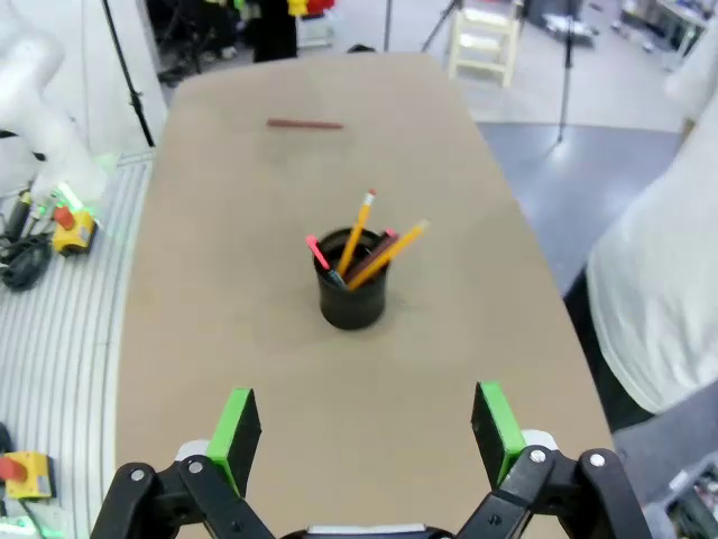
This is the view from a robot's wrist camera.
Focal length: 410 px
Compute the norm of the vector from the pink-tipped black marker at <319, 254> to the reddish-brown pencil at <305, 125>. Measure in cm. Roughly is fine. I get 39cm.
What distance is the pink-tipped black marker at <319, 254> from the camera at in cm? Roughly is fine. About 42cm from the camera.
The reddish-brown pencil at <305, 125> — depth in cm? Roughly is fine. 71cm, roughly.
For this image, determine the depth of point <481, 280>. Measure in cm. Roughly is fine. About 53cm.
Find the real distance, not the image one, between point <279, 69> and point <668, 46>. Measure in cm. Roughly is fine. Around 547cm.
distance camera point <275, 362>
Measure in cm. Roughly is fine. It's 47cm away.
